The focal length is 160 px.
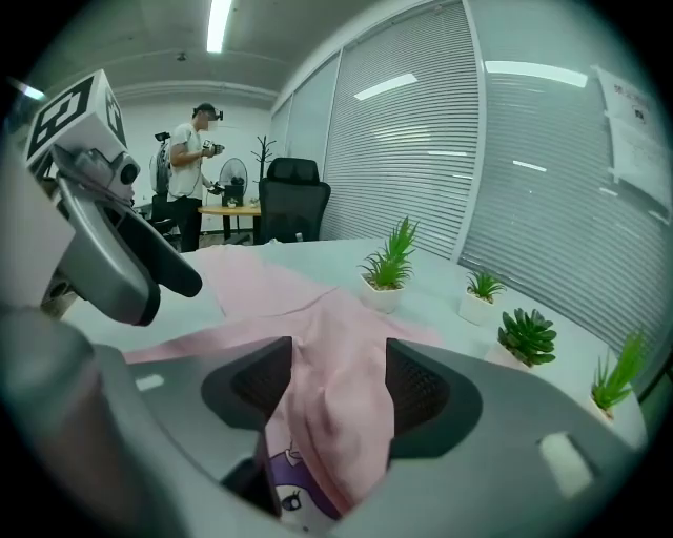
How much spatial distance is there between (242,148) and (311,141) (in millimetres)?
2027

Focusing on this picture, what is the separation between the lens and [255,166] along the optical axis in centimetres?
253.3

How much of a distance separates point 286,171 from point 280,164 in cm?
6.5

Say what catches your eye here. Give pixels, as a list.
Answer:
- standing person (189, 158)

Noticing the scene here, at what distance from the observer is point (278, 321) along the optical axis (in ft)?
0.561

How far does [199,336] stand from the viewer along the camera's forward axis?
0.411 feet

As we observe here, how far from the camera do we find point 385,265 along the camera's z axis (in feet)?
0.691

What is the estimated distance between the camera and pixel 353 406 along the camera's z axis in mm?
97

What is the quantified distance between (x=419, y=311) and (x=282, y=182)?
1.121 m

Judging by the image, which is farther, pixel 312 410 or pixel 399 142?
pixel 399 142

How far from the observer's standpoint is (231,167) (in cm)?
216.5

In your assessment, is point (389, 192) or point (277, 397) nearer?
point (277, 397)

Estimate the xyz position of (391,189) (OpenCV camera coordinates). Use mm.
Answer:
(285, -384, 767)

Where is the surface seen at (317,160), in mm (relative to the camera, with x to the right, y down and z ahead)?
(-182, -925, 1283)

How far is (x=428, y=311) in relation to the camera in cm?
23.1

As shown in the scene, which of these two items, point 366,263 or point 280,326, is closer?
point 280,326

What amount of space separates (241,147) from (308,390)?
11.746ft

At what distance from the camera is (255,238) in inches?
54.41
